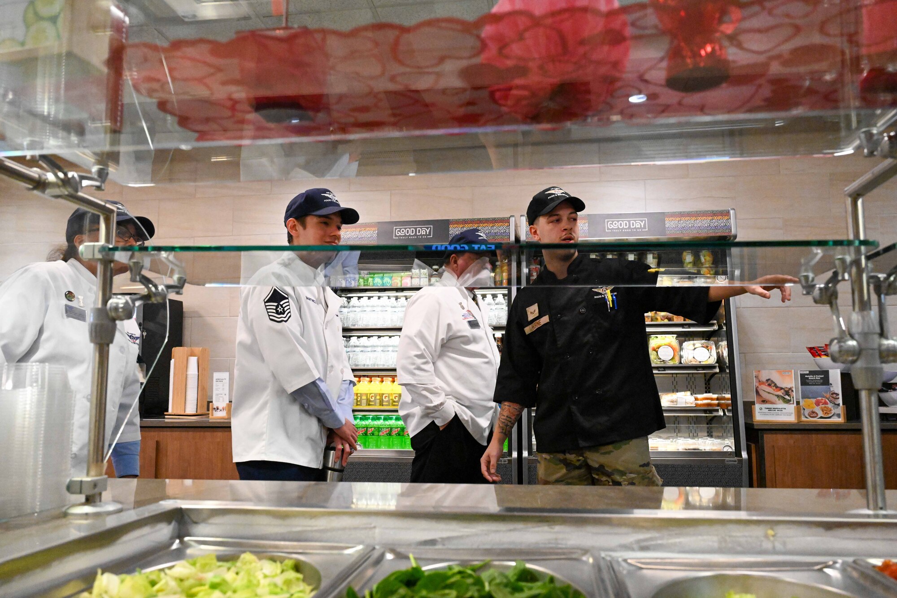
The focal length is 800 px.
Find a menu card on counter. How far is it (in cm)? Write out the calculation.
Location: (774, 396)
Opposite edges: (770, 370), (778, 421)
Apparent size = √((778 − 770)² + (421 − 370)²) = 52 px
Physical size ≈ 24.4 cm
Depth = focal length × physical size / apparent size = 800 × 24.4 / 52 = 375.4 cm
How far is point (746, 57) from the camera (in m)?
1.307
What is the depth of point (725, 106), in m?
1.372
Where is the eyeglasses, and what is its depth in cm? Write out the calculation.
Location: (125, 235)
Opposite edges: (91, 228), (145, 241)
Apparent size = √((145 − 91)² + (241 − 228)²) = 56 px
Physical size ≈ 14.0 cm
Depth = focal length × physical size / apparent size = 800 × 14.0 / 56 = 200.0 cm
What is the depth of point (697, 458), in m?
3.815
